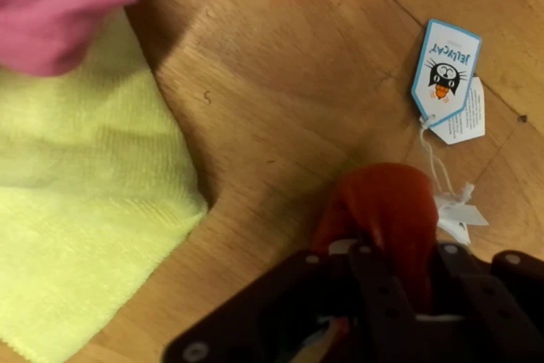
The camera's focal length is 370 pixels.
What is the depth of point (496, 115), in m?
0.209
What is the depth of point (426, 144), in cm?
20.4
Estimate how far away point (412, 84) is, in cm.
19.4
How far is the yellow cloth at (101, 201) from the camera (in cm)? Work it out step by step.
Physical span ≈ 13.6 cm
Edges: (101, 29), (101, 328)
Apparent span = 328 − 29 = 299 px
Depth = focal length × physical span / apparent span = 370 × 13.6 / 299 = 16.8 cm
